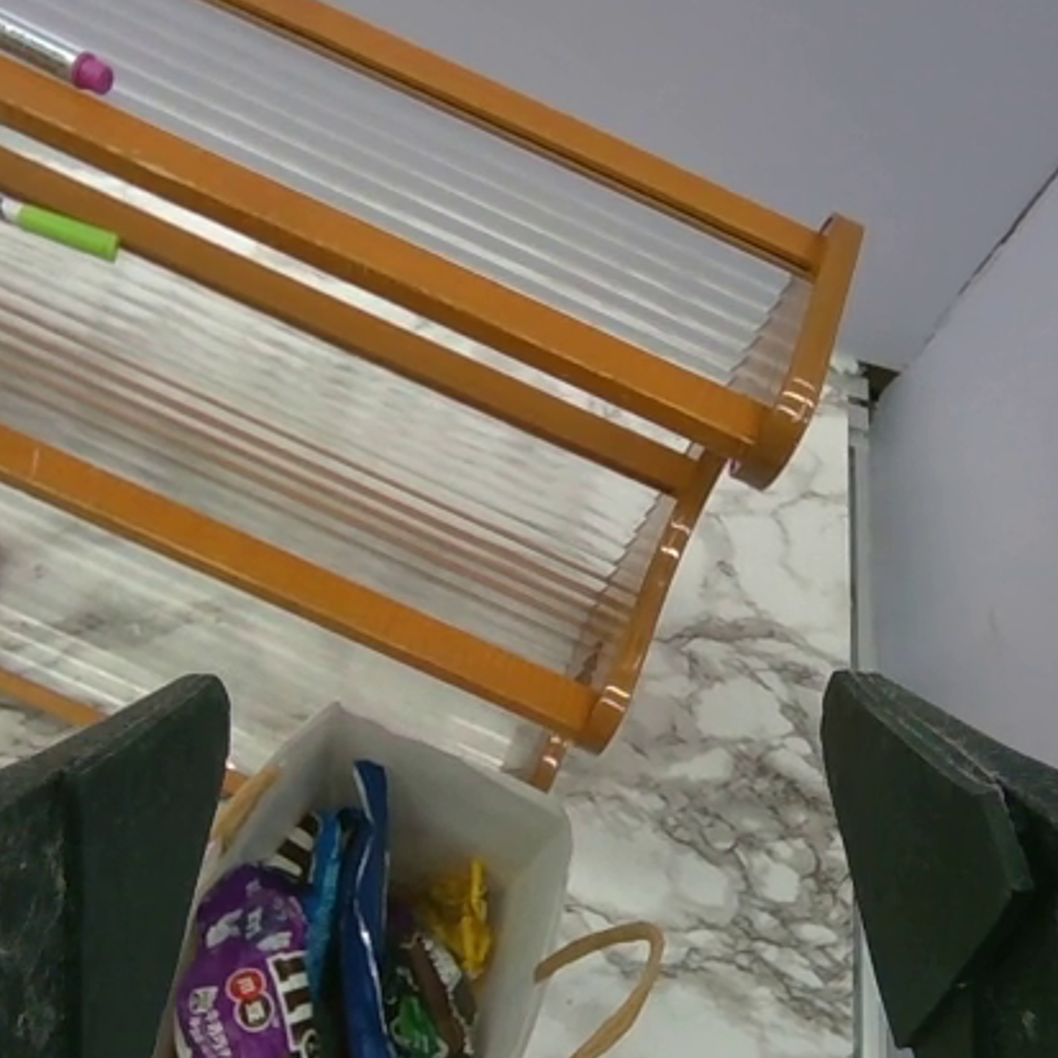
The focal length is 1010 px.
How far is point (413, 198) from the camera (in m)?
0.307
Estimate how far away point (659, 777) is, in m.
0.547
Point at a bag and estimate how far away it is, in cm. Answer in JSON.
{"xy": [454, 810], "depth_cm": 35.2}
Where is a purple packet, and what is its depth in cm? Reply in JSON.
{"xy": [244, 1036], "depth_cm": 29.8}
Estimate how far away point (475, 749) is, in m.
0.527
